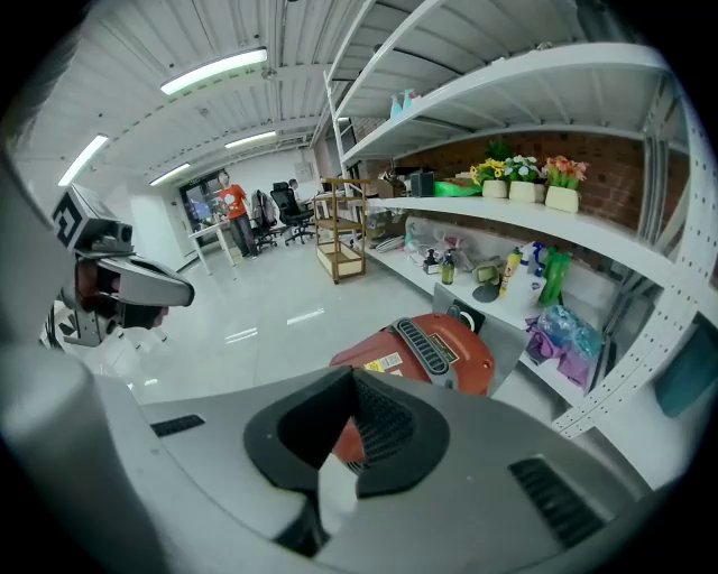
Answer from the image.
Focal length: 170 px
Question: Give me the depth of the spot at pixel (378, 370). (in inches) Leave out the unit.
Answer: 9.4

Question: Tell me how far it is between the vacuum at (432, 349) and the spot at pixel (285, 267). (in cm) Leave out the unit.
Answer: 204.6

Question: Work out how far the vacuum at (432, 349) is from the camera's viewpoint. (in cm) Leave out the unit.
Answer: 20.4

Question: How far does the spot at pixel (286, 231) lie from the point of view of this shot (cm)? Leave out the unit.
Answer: 341.7

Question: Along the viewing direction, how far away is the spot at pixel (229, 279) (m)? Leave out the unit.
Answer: 1.995

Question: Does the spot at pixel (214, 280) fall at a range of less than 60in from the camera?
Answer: no

